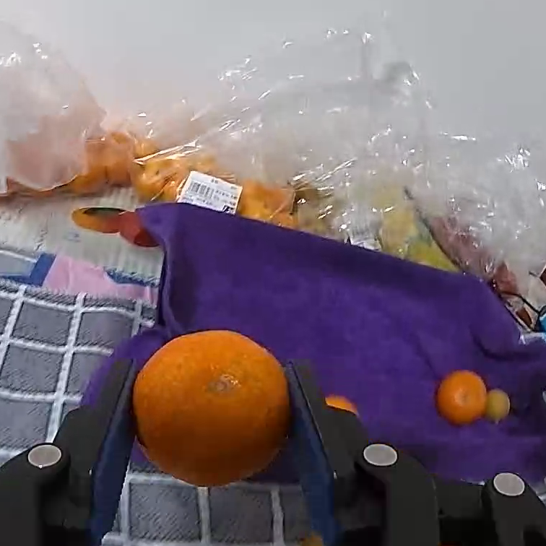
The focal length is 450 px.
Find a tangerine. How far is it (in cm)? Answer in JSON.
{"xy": [211, 400], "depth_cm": 9.3}
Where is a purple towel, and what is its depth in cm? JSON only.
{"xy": [380, 325], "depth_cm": 36.6}
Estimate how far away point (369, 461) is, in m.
0.072
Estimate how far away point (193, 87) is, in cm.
44.7
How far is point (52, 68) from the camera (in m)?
0.289
